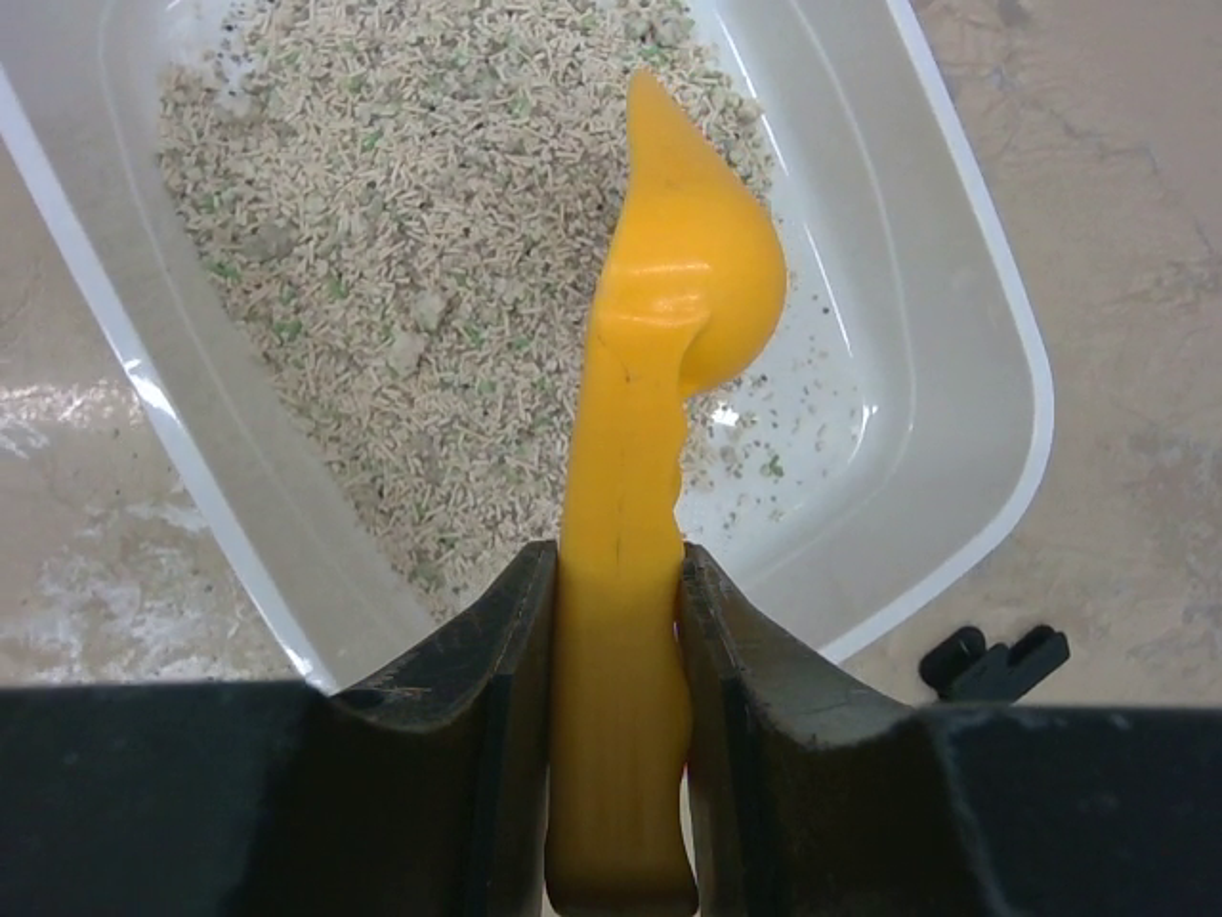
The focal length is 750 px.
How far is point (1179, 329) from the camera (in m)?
0.371
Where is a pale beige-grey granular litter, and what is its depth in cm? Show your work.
Location: (396, 172)
Opposite edges: (267, 365), (707, 51)
Apparent size = sqrt((707 - 267)**2 + (365 - 51)**2) = 541 px
True size ~ 22.1 cm
Distance from the camera = focal length * true size / apparent size = 750 * 22.1 / 541 = 30.6 cm
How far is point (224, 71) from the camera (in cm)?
28.3
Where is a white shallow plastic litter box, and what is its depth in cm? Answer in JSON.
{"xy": [919, 381], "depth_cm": 31.5}
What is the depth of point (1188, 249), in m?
0.372
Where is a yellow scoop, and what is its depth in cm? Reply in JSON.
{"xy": [690, 297], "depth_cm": 16.0}
